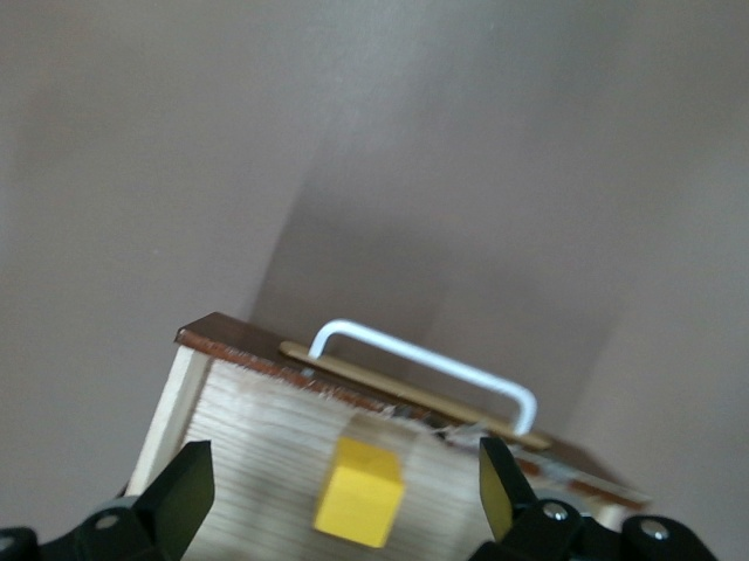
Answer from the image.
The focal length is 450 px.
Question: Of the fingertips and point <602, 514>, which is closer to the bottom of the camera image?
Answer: point <602, 514>

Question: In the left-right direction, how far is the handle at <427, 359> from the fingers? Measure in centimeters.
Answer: right by 4.8 cm

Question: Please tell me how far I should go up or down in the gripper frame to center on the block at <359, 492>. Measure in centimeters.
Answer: down by 9.3 cm

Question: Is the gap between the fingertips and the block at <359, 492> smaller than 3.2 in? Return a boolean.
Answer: false

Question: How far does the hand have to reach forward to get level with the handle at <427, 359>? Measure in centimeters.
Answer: about 15.5 cm

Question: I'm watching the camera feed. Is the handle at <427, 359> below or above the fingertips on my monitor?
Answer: above

